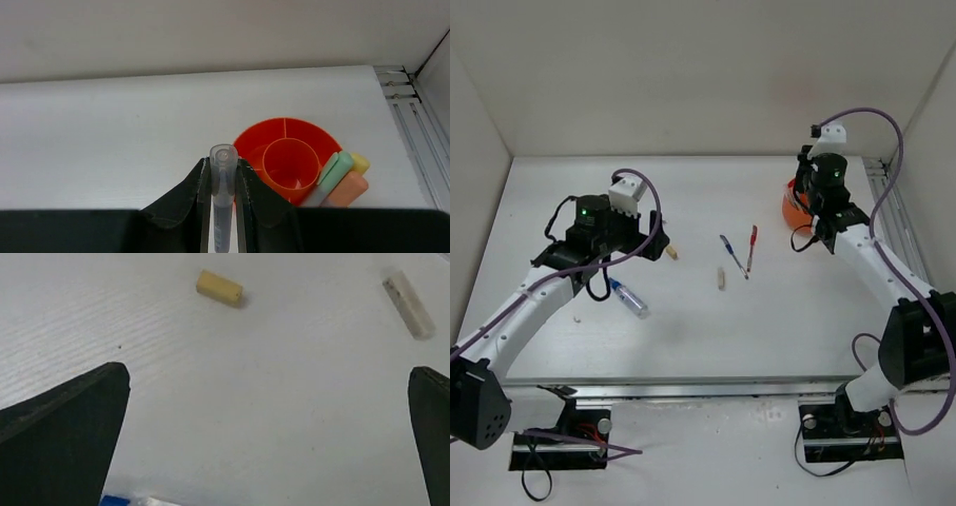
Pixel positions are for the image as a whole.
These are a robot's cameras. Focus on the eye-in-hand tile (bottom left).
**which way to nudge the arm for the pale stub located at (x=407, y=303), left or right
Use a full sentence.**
Relative to my fingers, the pale stub located at (x=407, y=303) is on my right.

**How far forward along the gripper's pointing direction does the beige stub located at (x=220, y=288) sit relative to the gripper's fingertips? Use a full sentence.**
The remaining forward travel before the fingers are even with the beige stub located at (x=220, y=288) is 151 mm.

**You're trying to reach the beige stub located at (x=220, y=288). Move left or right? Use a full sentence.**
For alignment with the beige stub located at (x=220, y=288), the direction of travel is left.

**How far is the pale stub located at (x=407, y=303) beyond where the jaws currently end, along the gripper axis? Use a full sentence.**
The pale stub located at (x=407, y=303) lies ahead of the gripper tips, along the gripper axis, by 158 mm.

